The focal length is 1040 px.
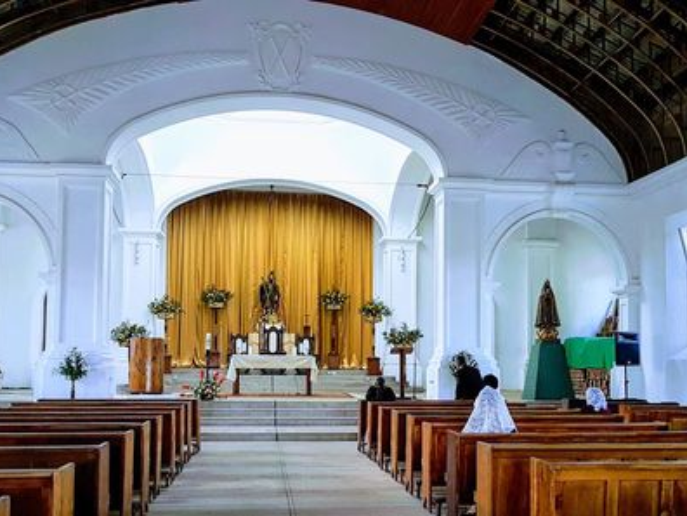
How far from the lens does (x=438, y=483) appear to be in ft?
27.7

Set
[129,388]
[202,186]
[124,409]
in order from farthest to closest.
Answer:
[202,186]
[129,388]
[124,409]

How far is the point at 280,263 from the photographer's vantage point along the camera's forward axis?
25625mm

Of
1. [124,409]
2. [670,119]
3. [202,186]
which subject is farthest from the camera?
[202,186]

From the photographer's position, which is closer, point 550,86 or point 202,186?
point 550,86

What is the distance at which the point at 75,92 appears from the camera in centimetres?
1616

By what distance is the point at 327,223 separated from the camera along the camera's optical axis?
25.8 meters

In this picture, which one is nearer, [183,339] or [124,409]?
[124,409]

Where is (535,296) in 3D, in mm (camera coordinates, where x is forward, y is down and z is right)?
(22115, 818, 4110)

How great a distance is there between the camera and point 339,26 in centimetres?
1615

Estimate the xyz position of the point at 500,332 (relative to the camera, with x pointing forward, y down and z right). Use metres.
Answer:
(22.15, 1.60, 3.37)

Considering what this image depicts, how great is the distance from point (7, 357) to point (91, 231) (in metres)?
6.41

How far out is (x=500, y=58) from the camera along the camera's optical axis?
16.5 metres

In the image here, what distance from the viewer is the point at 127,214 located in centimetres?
2187

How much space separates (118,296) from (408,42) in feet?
26.3

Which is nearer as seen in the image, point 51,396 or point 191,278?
point 51,396

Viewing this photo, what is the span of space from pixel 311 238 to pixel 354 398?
8.44 m

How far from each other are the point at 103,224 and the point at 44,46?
284 centimetres

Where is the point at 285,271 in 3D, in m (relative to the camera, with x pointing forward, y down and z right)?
(25.65, 0.34, -1.43)

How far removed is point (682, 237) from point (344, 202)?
11.2 m

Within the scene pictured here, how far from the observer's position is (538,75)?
657 inches

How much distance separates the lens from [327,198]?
84.5ft

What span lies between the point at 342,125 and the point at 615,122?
668 centimetres
